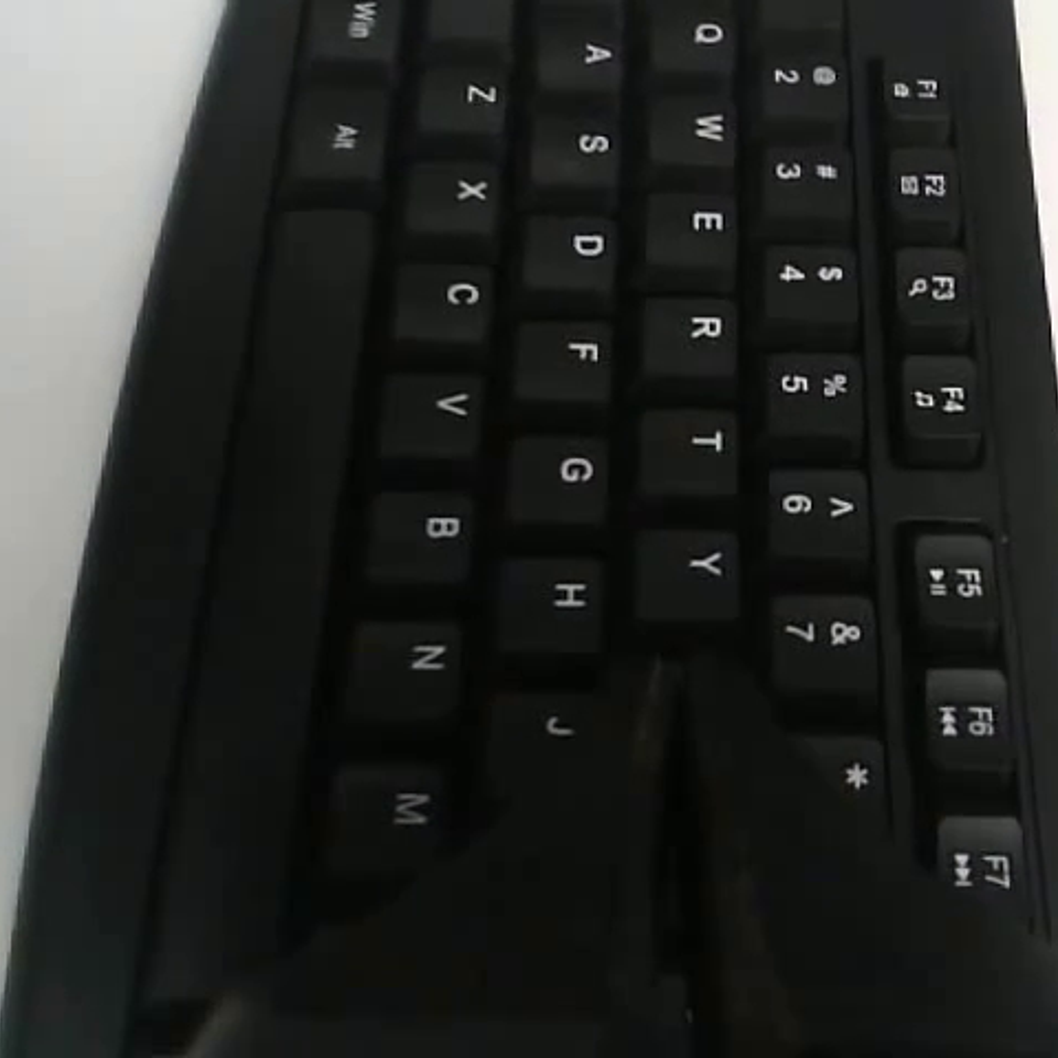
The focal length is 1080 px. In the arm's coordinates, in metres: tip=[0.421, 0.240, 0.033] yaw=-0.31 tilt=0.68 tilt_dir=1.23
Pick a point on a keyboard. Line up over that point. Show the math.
Keyboard: at (587, 355)
Going straight down, the gripper lands at: (664, 798)
Offset right in the image ≈ -0.012 m
Offset up in the image ≈ 0.064 m
Image right, in the arm's axes = (cos(yaw), sin(yaw)) = (cos(-0.31), sin(-0.31)) = (0.952, -0.305)
Image up, in the arm's axes = (-sin(yaw), cos(yaw)) = (0.305, 0.952)
Move = offset right × image right + offset up × image up = -0.012 × (0.952, -0.305) + 0.064 × (0.305, 0.952) = (0.008, 0.065) m
Goal = tip + move = (0.421, 0.240) + (0.008, 0.065) = (0.429, 0.305) m
Distance to move = √(0.008² + 0.065²) = 0.065 m
Lined up before moving (within 0.02 m)? 0.065 ≥ 0.02, so no
